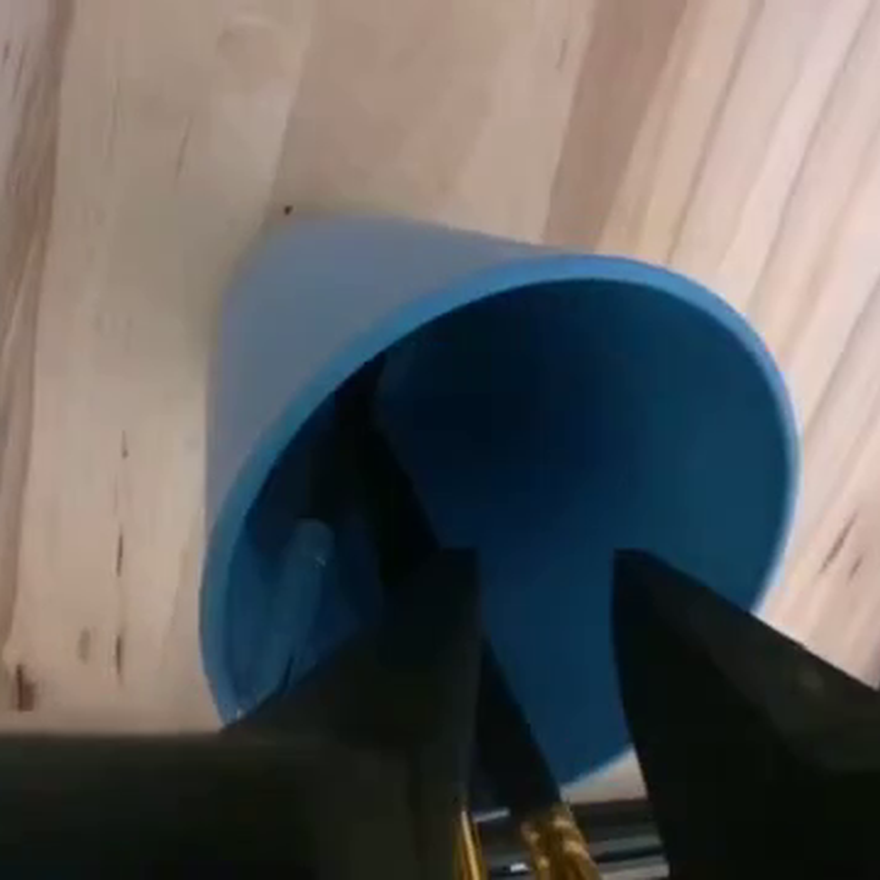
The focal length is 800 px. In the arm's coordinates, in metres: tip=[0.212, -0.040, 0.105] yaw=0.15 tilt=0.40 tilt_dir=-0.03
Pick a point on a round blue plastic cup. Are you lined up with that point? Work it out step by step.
Round blue plastic cup: at (585, 419)
Going straight down, the gripper lands at: (372, 366)
Offset right in the picture ≈ 0.026 m
Offset up in the picture ≈ 0.004 m
Picture right, in the arm's axes = (cos(yaw), sin(yaw)) = (cos(0.15), sin(0.15)) = (0.989, 0.149)
Picture up, in the arm's axes = (-sin(yaw), cos(yaw)) = (-0.149, 0.989)
Move = offset right × picture right + offset up × picture up = 0.026 × (0.989, 0.149) + 0.004 × (-0.149, 0.989) = (0.025, 0.008) m
Goal = tip + move = (0.212, -0.040) + (0.025, 0.008) = (0.237, -0.032) m
Length of the move = √(0.025² + 0.008²) = 0.026 m
Lined up (within 0.02 m)? 0.026 ≥ 0.02, so no
